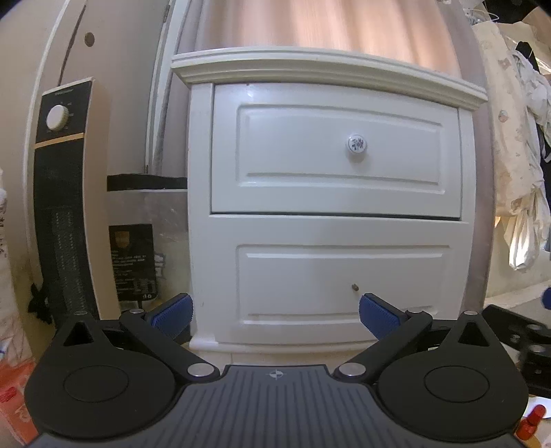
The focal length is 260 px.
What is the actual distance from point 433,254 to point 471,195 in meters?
0.190

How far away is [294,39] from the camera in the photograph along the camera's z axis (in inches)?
45.14

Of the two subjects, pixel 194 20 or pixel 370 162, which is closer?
pixel 370 162

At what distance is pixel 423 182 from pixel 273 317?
0.448 metres

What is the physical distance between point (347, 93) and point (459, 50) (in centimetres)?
154.9

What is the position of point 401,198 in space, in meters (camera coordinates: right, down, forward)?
(0.260, -0.074, 0.513)

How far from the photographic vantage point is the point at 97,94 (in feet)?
1.204

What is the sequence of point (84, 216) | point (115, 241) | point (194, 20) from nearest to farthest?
point (84, 216) → point (115, 241) → point (194, 20)

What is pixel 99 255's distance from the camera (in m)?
0.454

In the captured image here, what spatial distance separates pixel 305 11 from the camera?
43.66 inches

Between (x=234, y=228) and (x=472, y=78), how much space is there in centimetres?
175.5

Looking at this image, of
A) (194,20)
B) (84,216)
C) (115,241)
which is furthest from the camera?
(194,20)

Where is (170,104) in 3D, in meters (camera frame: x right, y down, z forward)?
(-0.523, -0.610, 1.046)

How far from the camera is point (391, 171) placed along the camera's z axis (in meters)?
0.505

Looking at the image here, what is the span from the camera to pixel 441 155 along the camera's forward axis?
0.502 m

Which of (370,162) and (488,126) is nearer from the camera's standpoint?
(370,162)

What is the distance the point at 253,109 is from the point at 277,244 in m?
0.276

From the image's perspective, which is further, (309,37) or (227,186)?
(309,37)

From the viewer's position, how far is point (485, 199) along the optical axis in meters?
1.143

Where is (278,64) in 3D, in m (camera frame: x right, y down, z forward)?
(-0.005, -0.320, 0.418)

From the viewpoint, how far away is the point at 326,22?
3.706 feet

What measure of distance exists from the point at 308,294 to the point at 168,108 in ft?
3.498

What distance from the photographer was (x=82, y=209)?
1.291 ft
